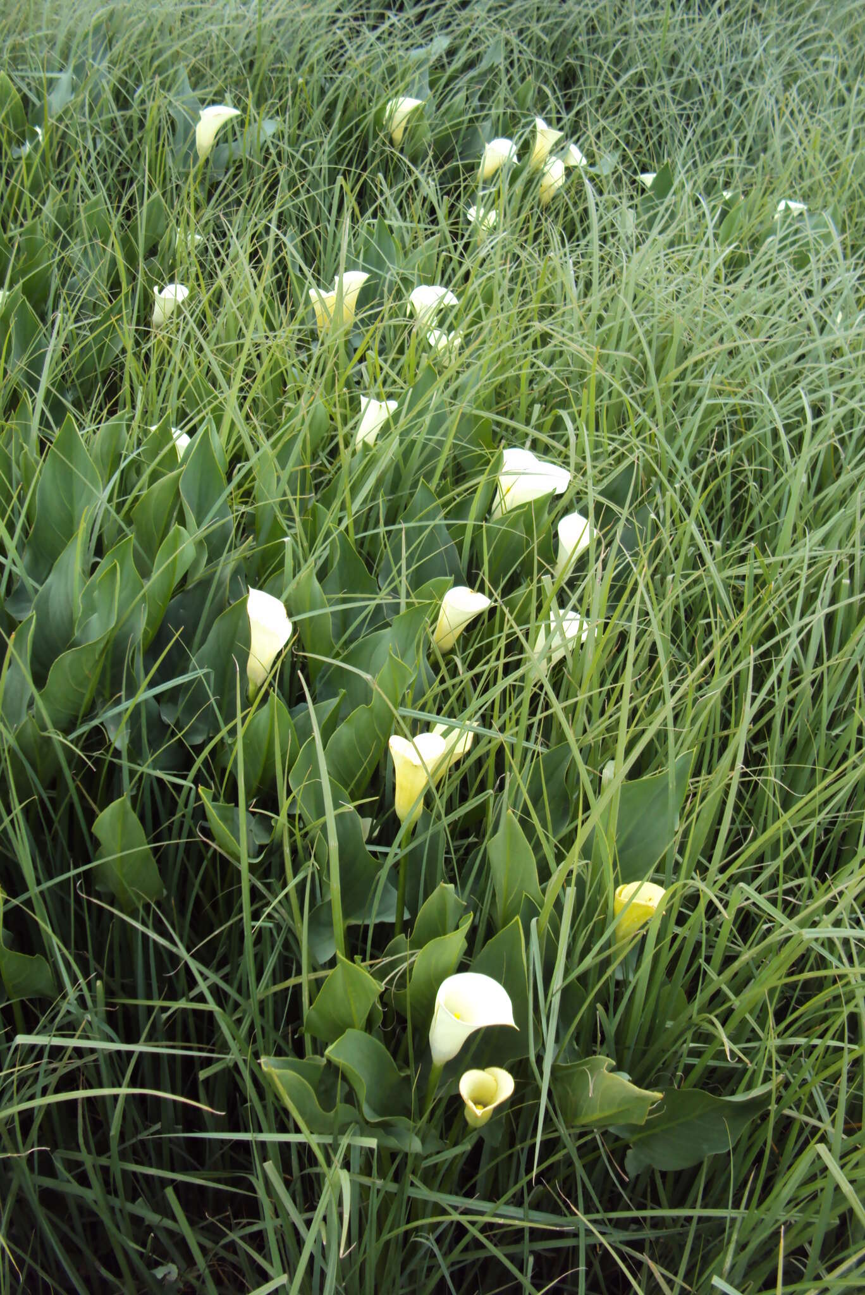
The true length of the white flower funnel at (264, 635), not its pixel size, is 0.12m.
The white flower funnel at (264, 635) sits 1.86m from the camera.
